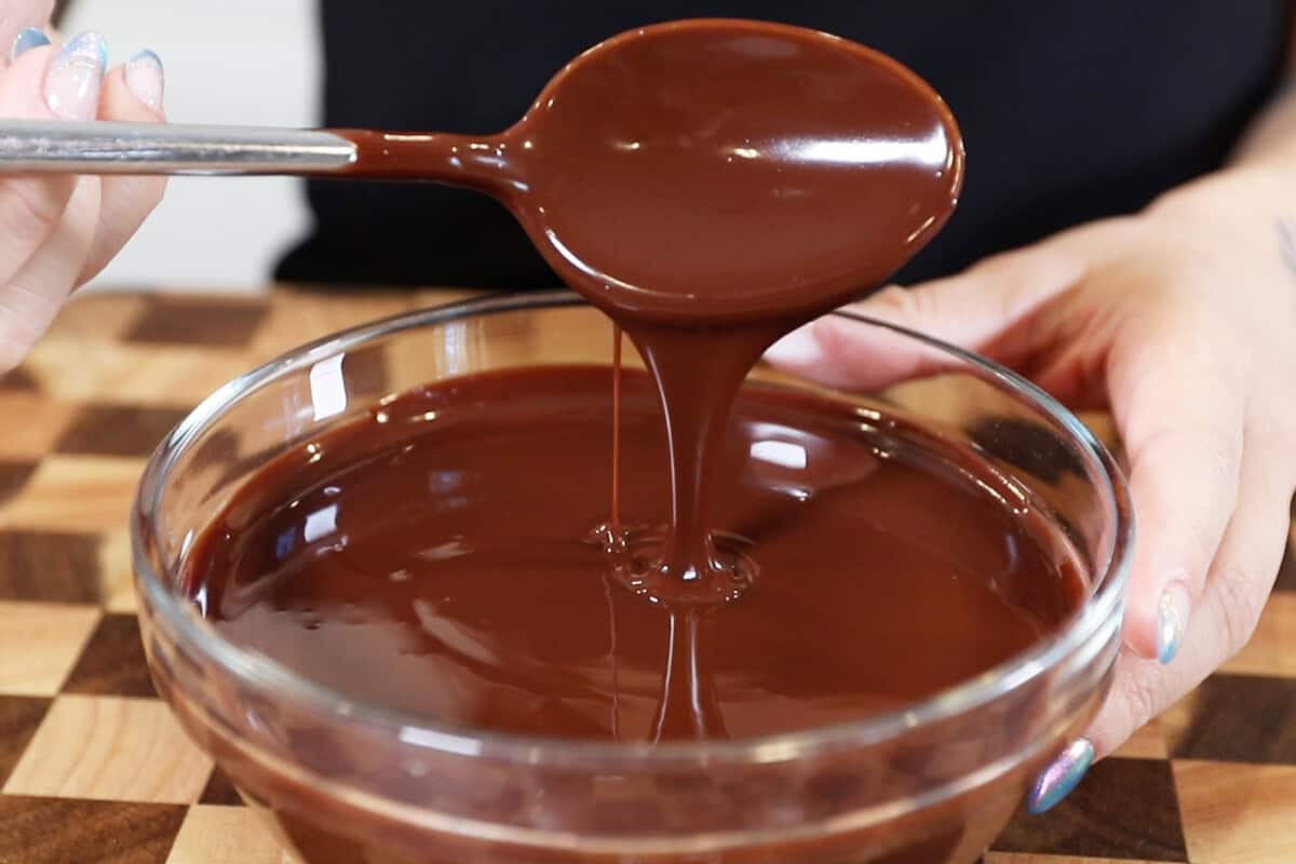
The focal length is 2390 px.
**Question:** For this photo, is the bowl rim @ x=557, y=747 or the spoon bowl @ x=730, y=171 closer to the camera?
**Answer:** The bowl rim is nearer the lens.

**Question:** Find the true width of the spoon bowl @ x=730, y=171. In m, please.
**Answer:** About 0.047 meters across.

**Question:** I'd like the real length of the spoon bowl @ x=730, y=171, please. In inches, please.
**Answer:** 2.8 inches, roughly.

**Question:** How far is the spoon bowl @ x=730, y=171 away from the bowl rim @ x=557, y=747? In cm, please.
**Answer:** Somewhere around 11.2 centimeters.

